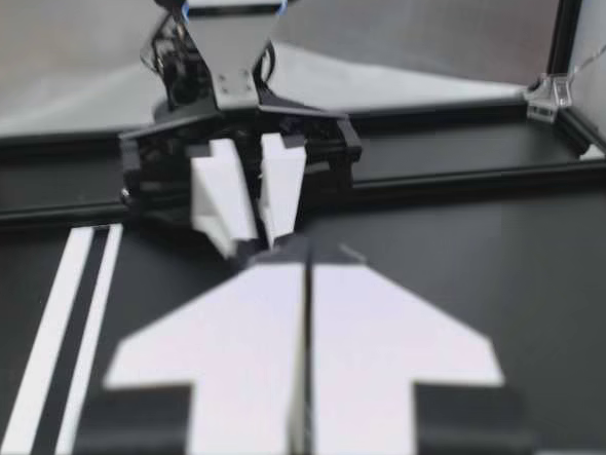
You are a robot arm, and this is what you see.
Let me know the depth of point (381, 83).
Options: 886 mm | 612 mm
886 mm
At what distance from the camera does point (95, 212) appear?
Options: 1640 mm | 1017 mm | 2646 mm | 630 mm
630 mm
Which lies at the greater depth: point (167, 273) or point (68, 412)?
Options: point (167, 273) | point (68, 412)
point (167, 273)
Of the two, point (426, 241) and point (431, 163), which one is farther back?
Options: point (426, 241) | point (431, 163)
point (431, 163)
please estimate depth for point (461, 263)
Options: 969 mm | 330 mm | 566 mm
566 mm
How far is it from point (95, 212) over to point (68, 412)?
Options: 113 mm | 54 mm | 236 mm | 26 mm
236 mm
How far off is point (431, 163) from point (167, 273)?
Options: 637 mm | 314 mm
314 mm
